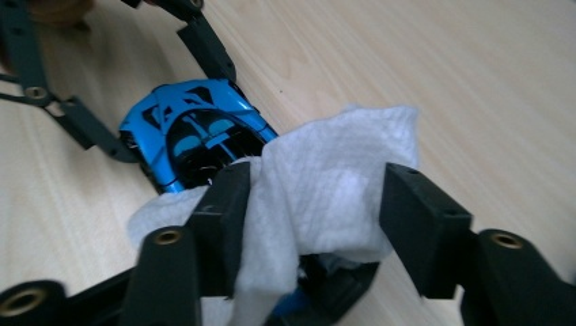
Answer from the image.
The z-distance from the camera to the white wipe at (319, 190) is 9.4 centimetres.
Measured in 3D, the distance from the point at (322, 139) to the white wipe at (319, 190) is 1.7 centimetres.
The additional distance from the camera to the point at (425, 80), beyond the point at (269, 279), is 14.5 centimetres.
